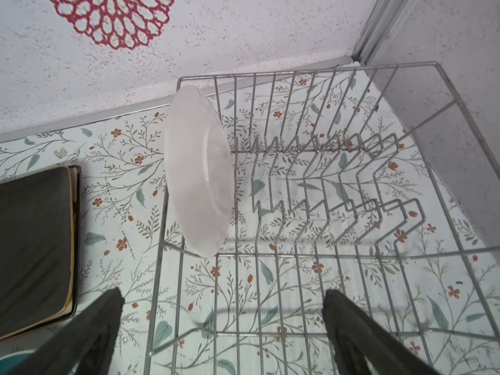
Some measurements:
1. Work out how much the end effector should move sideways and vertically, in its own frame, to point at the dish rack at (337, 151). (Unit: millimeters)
right 194 millimeters, down 27 millimeters
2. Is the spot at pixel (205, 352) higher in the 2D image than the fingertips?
no
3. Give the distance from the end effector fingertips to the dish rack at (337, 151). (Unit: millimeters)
336 millimeters
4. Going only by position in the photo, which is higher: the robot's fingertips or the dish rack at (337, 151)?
the dish rack at (337, 151)
